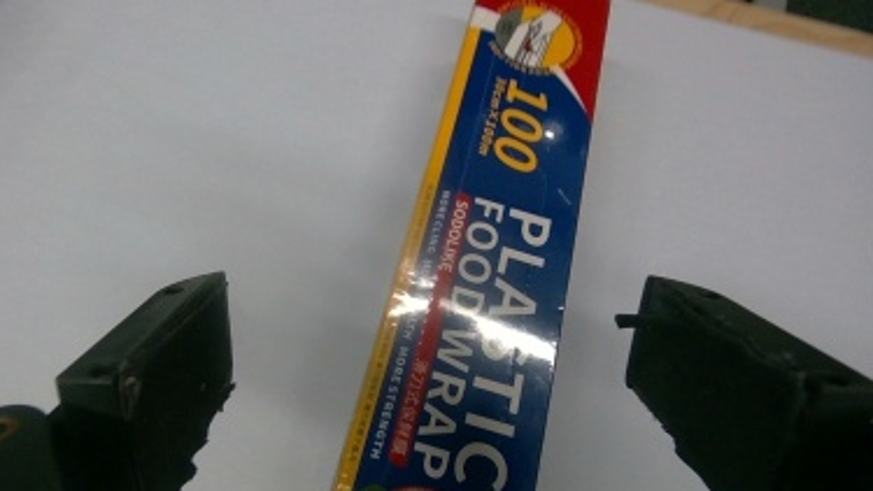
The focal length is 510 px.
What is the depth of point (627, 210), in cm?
22.5
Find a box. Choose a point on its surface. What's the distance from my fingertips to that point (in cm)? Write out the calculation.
Where the fingertips would meet: at (418, 317), depth ~ 11.2 cm
Box: at (436, 480), depth ~ 13.1 cm
Forward = object depth - fingertip depth = 13.1 - 11.2 = 1.9 cm
Right of the fingertips ~ 0.6 cm
Down from the fingertips ~ 4.4 cm
Straight-line distance = sqrt(forward**2 + right**2 + down**2) = sqrt(1.9**2 + 0.6**2 + 4.4**2) = 4.8 cm
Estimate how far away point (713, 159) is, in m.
0.236
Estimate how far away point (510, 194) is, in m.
0.163
